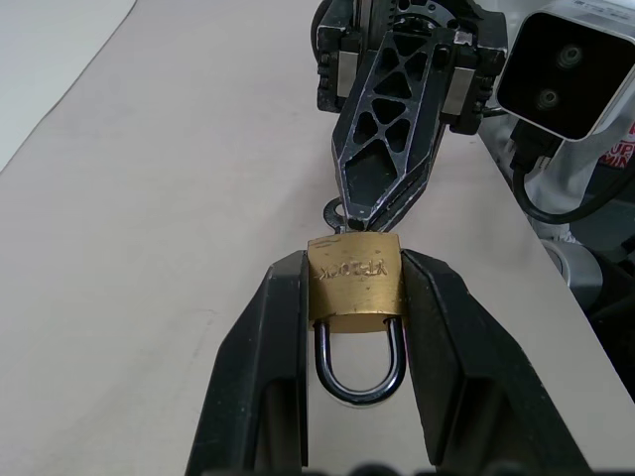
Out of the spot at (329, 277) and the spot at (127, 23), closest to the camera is the spot at (329, 277).
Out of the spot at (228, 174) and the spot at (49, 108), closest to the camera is the spot at (228, 174).
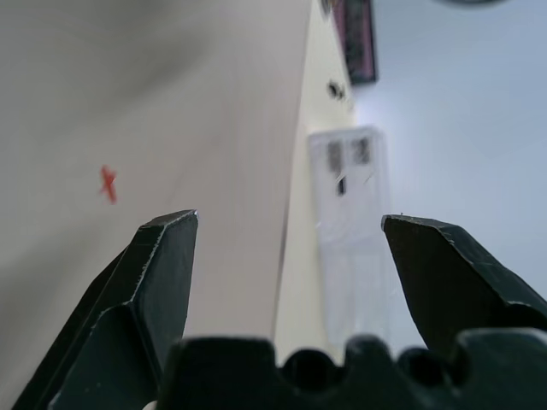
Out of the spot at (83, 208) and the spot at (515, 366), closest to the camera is the spot at (515, 366).
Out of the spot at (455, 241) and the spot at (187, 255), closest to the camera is the spot at (455, 241).
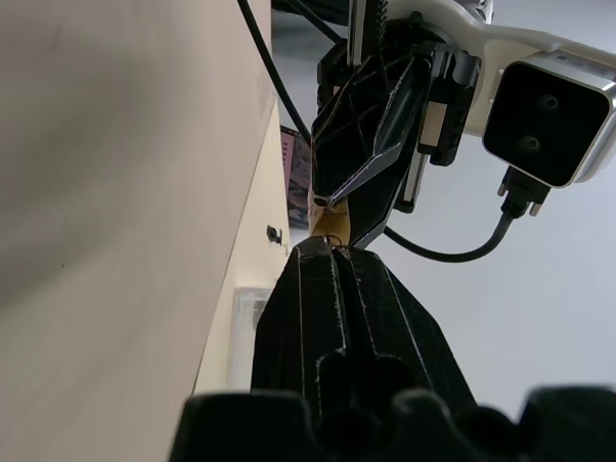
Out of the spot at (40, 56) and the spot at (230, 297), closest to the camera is the spot at (40, 56).
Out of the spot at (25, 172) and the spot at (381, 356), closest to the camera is the spot at (381, 356).
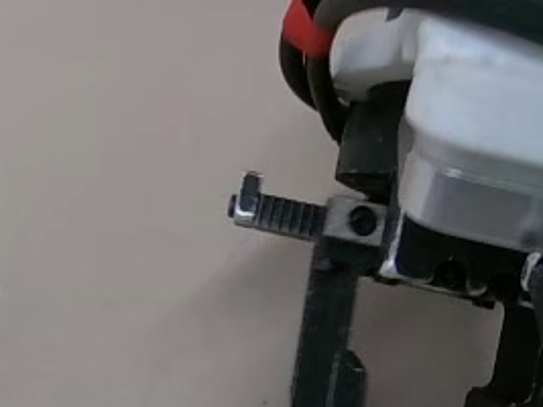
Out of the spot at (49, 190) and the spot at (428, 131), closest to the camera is the spot at (428, 131).
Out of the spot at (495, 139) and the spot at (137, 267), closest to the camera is the spot at (495, 139).
